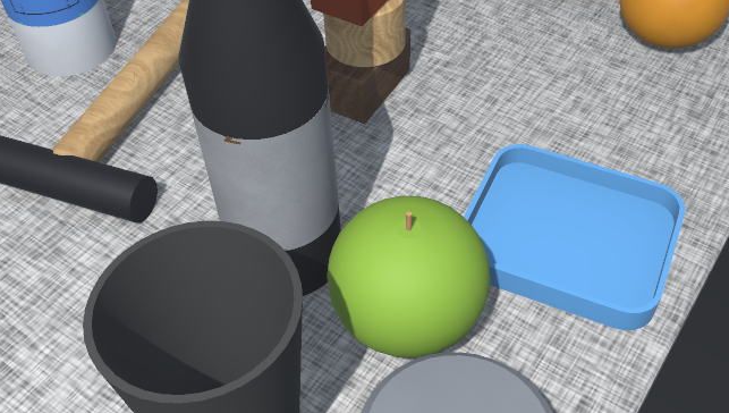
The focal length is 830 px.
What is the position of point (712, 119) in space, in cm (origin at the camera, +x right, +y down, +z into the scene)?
(21.3, -5.3, 50.4)

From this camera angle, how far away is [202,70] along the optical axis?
1.065 ft

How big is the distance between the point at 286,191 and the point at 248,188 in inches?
0.64

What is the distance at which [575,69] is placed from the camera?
0.54 meters

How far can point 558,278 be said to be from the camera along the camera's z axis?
427mm

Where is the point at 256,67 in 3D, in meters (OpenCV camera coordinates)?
(-0.041, -0.053, 0.319)

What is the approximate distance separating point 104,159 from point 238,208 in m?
0.16

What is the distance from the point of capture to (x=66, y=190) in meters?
0.46

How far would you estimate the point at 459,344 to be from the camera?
0.41 m

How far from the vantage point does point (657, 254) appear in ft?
1.43

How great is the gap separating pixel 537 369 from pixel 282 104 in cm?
17.8

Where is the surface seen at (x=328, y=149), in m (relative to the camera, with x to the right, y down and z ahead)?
(-0.016, -0.026, 0.375)

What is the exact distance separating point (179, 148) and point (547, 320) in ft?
0.79

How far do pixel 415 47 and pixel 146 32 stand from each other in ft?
0.61

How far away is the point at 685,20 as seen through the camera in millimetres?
508

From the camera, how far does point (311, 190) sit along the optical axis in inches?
14.84

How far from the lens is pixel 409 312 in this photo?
357 millimetres
